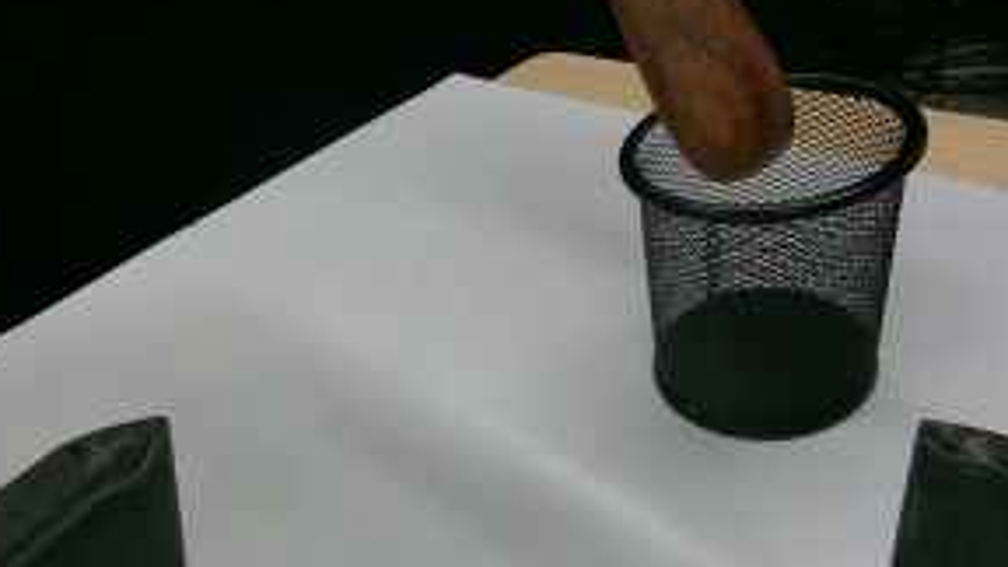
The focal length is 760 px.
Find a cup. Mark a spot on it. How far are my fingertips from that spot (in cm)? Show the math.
Where the fingertips would meet: at (528, 442), depth ≈ 11.2 cm
Cup: at (771, 243), depth ≈ 21.9 cm
Forward = object depth − fingertip depth = 21.9 − 11.2 = 10.7 cm
Right of the fingertips ≈ 7.9 cm
Down from the fingertips ≈ -5.1 cm
Total distance = √(forward² + right² + down²) = √(10.7² + 7.9² + (-5.1)²) = 14.2 cm
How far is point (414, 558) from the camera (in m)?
0.276
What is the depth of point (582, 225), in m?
0.407
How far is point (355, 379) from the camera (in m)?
0.360
